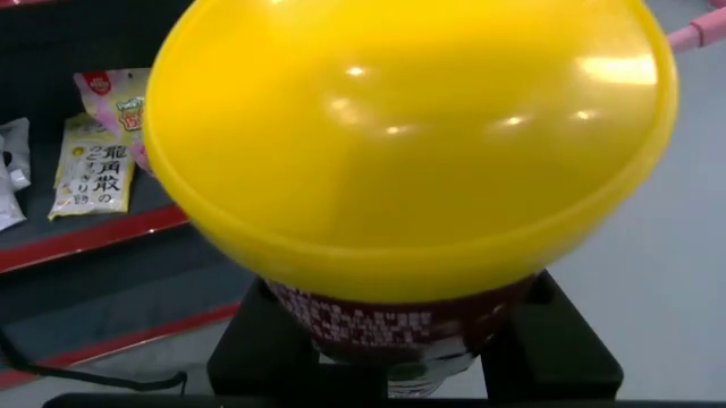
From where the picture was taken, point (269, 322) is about 8.3 cm away.
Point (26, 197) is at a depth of 68.9 cm.
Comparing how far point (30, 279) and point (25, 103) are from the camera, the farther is point (30, 279).
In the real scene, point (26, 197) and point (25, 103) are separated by 19.9 cm, point to point.
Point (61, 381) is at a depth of 92.6 cm.
